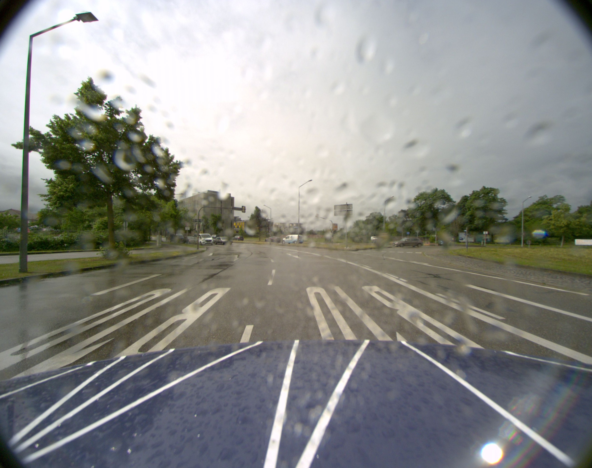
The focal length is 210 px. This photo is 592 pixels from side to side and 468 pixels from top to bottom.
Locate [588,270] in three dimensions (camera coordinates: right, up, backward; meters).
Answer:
(12.30, -1.43, -8.78)

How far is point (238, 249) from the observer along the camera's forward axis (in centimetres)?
2490

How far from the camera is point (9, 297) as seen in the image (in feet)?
19.2

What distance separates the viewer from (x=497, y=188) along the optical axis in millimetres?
54690

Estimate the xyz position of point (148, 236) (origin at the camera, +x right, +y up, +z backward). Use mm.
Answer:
(-23182, -1, -32469)

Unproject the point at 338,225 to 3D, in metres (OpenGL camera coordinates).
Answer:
(9.39, 2.54, -47.23)

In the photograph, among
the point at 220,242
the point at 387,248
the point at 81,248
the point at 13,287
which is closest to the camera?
the point at 13,287

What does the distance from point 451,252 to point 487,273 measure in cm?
1092

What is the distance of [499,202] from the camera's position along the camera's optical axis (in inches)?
2645

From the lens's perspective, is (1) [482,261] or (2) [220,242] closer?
(1) [482,261]

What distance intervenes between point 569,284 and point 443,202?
81.9 metres

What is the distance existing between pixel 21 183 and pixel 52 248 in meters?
15.9

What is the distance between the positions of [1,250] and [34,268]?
1267 centimetres

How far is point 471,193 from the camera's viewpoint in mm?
62329

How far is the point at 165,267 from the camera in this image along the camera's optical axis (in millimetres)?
11090

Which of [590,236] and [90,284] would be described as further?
[590,236]

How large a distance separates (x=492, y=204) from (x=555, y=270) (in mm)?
69768

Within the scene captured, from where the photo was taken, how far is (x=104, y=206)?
50.9ft

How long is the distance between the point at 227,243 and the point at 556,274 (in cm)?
3573

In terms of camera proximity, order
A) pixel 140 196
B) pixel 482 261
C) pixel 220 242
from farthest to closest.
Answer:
1. pixel 220 242
2. pixel 140 196
3. pixel 482 261

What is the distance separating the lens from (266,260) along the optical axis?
14317 mm

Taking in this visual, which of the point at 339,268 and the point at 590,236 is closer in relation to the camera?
the point at 339,268

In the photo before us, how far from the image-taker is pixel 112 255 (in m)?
13.0
